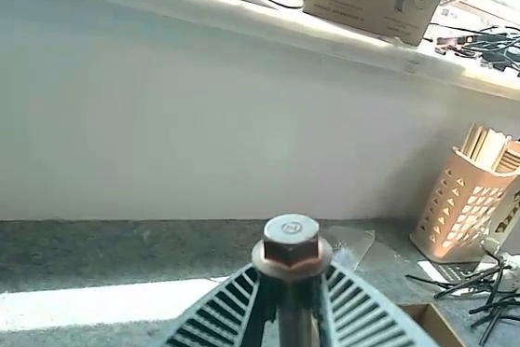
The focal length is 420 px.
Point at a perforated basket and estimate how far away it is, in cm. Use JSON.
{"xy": [468, 192], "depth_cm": 57.0}
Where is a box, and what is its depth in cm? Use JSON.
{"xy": [385, 6], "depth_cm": 52.7}
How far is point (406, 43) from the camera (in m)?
0.566
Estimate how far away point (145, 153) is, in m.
0.468
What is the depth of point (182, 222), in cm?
52.8
